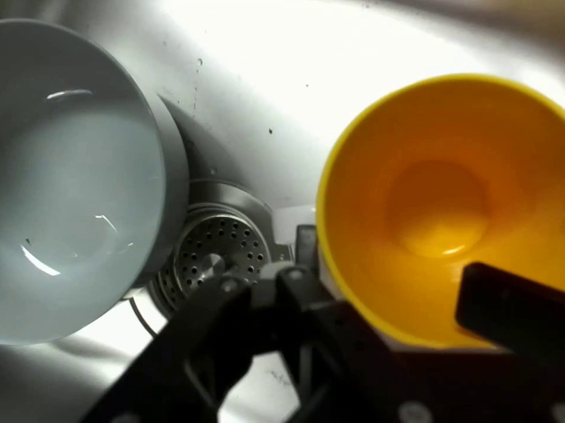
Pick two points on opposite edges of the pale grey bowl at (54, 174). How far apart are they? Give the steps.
True size: about 17.6 cm
Edge pixels: (52, 26), (52, 339)
Size in pixels = 339 - 26 = 313 px
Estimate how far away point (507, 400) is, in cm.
8.1
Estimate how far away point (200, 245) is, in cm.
28.9
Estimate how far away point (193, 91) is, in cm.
28.7
